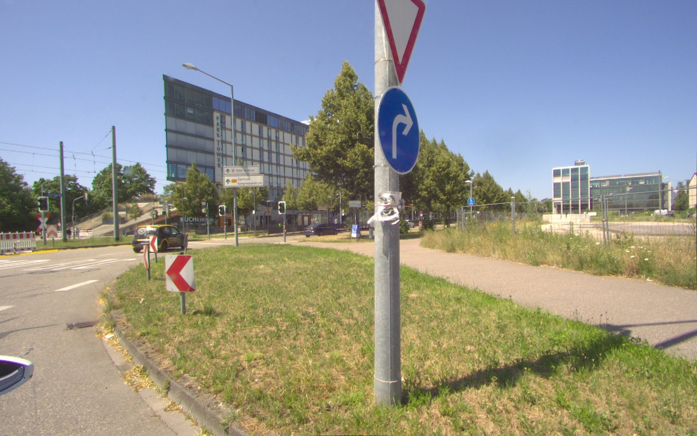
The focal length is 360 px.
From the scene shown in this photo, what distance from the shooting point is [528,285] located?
784 cm

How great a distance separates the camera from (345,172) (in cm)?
3046

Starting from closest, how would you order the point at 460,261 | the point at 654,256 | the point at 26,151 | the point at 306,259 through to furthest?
the point at 654,256 → the point at 460,261 → the point at 306,259 → the point at 26,151

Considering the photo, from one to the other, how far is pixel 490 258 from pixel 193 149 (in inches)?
2846

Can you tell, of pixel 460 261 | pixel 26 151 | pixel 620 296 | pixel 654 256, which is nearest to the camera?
pixel 620 296

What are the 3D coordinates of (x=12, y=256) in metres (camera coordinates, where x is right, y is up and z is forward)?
(-15.60, -1.41, 16.53)

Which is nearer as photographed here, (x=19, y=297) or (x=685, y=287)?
(x=685, y=287)

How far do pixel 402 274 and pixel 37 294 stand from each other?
311 inches

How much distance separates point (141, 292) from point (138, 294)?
49mm

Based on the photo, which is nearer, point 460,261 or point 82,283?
point 82,283

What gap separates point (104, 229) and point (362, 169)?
55828 millimetres

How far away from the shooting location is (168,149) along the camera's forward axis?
6858 centimetres

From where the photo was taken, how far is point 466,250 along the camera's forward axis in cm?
1443

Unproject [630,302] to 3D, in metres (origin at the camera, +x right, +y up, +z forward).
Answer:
(4.73, -1.26, 5.99)

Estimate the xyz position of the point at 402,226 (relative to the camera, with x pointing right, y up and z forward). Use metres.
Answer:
(5.96, -0.15, 40.00)

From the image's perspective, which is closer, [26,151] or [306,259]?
[306,259]

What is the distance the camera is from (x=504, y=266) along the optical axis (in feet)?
35.0

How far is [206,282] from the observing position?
25.8 feet

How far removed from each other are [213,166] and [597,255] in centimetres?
7784

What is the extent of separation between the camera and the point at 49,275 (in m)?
10.3

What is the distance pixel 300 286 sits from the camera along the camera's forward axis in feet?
24.7

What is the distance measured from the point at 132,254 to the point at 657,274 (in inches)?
778

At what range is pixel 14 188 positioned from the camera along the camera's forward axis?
71856mm
